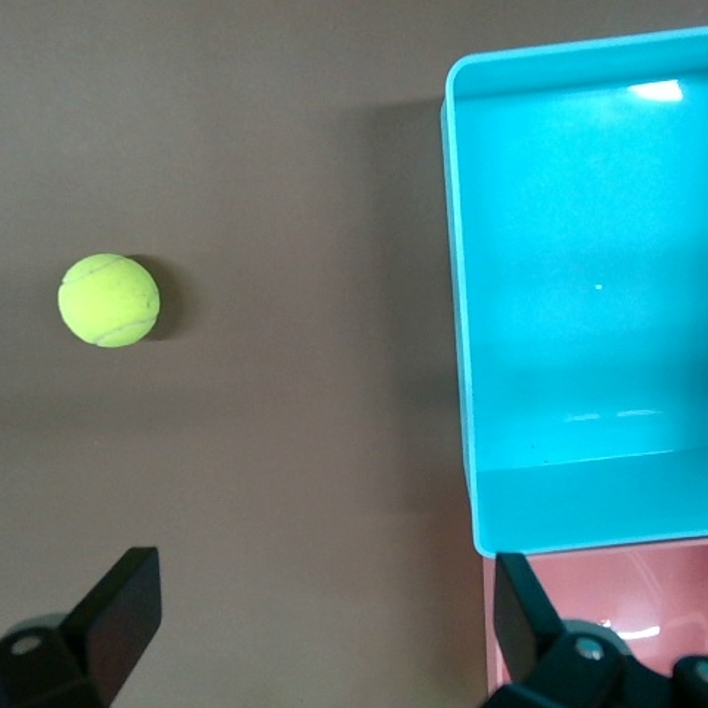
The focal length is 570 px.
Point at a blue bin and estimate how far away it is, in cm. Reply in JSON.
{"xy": [633, 297], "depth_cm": 45.1}
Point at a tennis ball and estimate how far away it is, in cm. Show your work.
Location: (111, 300)
Opposite edges: (109, 254), (109, 347)
Span in pixels = 347 − 254 = 93 px
True span ≈ 6.7 cm
Distance from the camera = focal length × true span / span in pixels = 570 × 6.7 / 93 = 41.1 cm
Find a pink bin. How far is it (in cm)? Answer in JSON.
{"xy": [661, 604], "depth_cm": 53.3}
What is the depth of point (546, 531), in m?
0.412
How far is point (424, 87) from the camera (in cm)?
40.6
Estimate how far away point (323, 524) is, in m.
0.509
